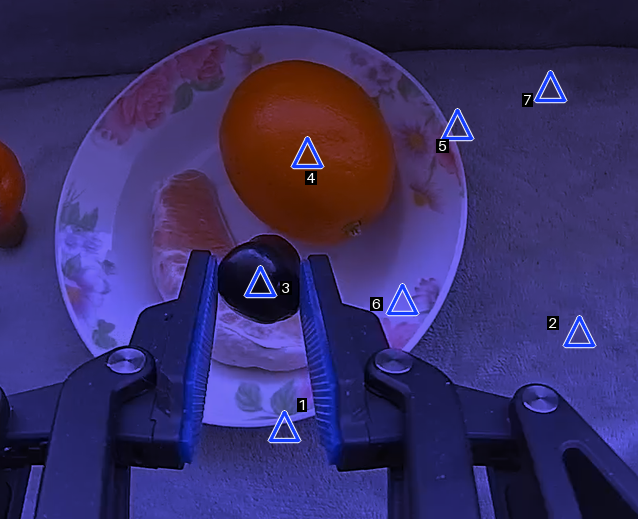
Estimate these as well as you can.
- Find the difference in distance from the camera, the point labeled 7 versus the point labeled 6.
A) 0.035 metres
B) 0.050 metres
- A
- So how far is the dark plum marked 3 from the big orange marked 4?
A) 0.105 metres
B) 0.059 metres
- B
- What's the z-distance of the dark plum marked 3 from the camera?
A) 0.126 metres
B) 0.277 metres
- A
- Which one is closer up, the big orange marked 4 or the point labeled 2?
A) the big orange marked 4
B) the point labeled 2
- A
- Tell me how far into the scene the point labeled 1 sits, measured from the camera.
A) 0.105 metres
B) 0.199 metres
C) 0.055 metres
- B
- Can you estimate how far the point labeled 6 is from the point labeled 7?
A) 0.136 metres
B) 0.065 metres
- A
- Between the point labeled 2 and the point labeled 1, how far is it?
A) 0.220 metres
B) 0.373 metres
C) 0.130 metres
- C
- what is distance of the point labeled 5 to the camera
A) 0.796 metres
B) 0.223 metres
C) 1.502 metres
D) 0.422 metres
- B
